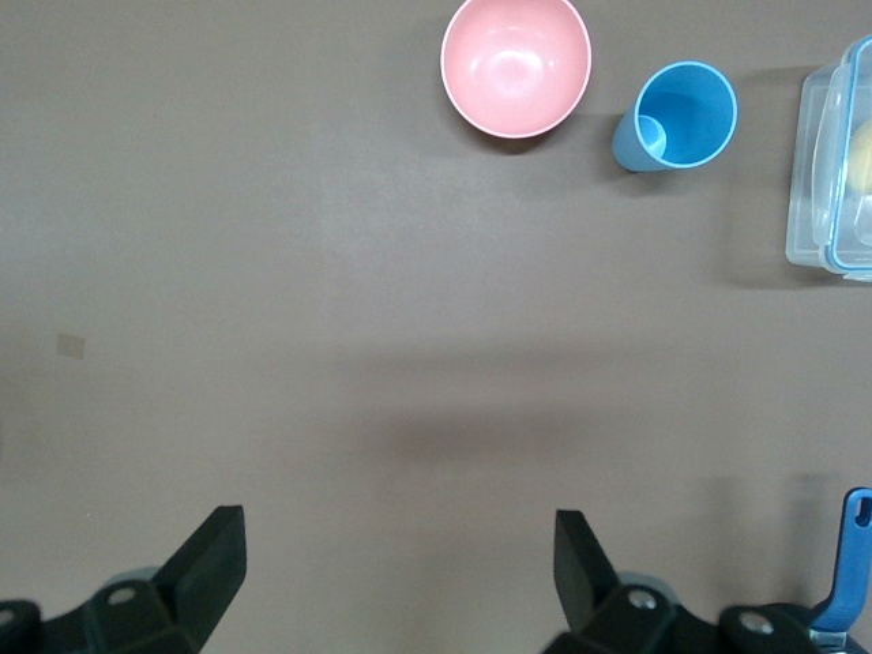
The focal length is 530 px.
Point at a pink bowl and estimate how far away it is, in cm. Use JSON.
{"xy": [515, 64], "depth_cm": 50.7}
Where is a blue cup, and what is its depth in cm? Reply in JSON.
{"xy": [676, 117], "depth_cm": 49.7}
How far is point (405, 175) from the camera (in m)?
0.537
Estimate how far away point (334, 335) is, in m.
0.558
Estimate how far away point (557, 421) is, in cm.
56.6
